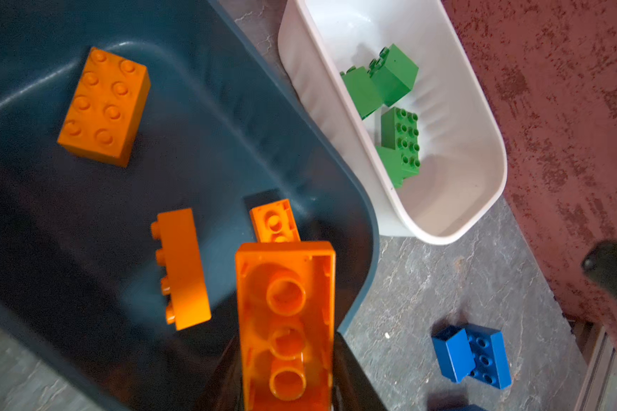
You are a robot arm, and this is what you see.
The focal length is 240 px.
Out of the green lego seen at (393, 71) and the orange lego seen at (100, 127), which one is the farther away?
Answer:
the green lego
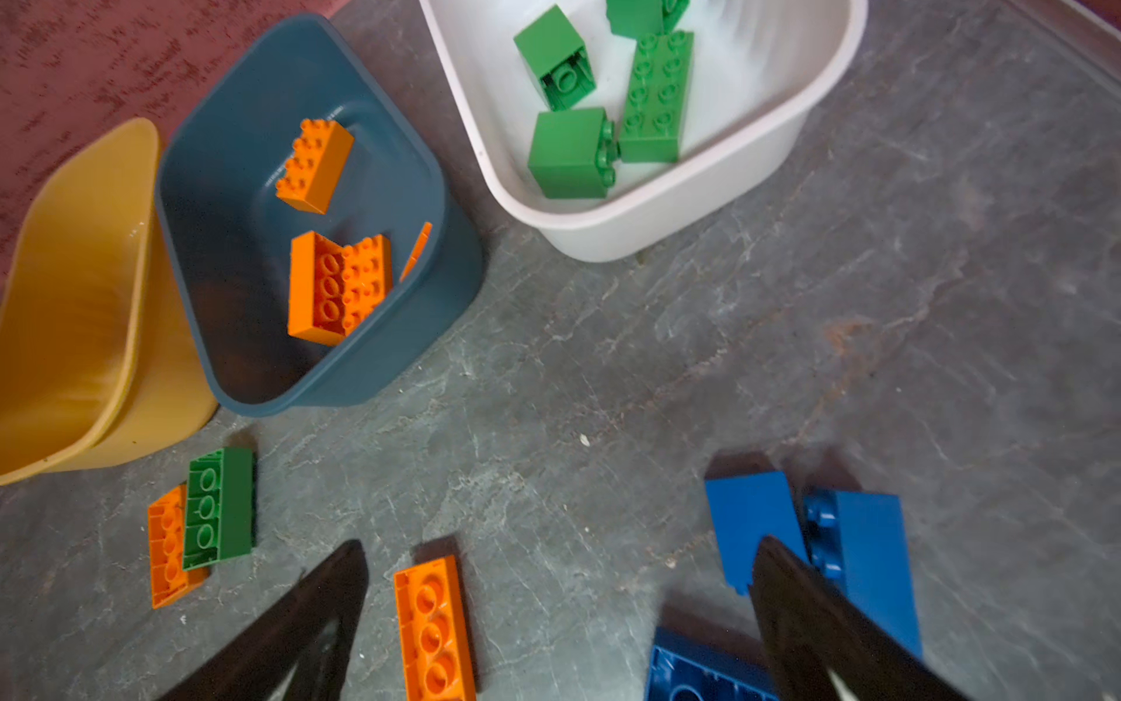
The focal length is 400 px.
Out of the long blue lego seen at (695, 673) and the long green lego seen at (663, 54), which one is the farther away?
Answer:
the long green lego
